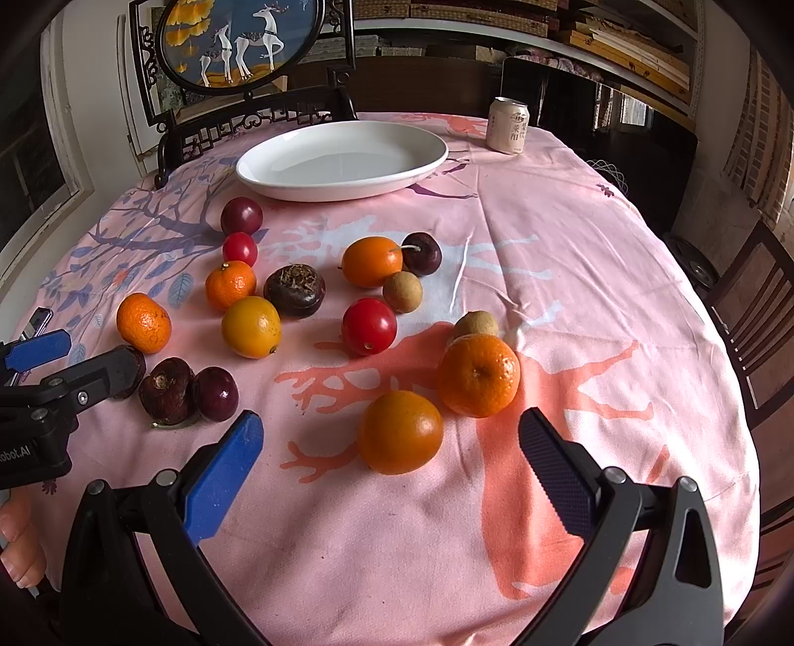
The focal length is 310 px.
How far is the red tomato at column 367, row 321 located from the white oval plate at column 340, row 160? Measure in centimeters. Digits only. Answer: 29.6
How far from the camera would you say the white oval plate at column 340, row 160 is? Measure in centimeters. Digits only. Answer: 35.7
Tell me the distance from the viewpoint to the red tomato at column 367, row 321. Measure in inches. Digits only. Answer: 6.3
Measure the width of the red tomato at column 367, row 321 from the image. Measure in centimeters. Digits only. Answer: 3.0
